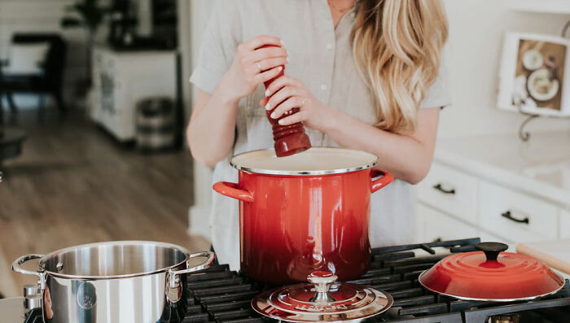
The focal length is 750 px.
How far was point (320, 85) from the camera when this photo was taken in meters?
1.42

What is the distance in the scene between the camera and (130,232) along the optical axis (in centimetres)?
479

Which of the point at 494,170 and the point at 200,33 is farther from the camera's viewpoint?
the point at 200,33

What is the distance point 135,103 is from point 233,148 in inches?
243

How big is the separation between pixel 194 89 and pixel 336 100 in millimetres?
3681

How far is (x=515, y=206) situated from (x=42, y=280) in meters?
1.74

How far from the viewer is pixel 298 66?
1427 mm

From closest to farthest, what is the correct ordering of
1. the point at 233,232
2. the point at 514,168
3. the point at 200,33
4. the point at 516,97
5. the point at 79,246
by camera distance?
the point at 79,246
the point at 233,232
the point at 514,168
the point at 516,97
the point at 200,33

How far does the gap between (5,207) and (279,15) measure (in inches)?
178

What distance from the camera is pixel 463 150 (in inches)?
104

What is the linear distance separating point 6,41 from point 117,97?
11.6 ft

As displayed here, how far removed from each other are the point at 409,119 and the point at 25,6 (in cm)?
992

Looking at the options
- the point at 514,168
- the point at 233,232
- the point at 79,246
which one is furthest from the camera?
the point at 514,168

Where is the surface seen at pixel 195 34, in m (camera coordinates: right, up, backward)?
(-0.55, 0.77, -4.55)

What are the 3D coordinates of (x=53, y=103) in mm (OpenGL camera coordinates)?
(-3211, 801, -10359)

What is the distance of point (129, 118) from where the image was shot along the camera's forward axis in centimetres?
751

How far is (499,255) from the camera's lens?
1.02 metres

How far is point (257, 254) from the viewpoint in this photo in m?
0.99

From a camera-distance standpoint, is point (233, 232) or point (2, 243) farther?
point (2, 243)

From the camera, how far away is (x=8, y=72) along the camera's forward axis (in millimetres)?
9688

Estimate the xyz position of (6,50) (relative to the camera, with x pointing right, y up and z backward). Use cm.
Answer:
(-378, 150, -1014)

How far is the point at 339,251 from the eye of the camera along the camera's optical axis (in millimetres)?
971

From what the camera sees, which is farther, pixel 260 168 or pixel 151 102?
pixel 151 102
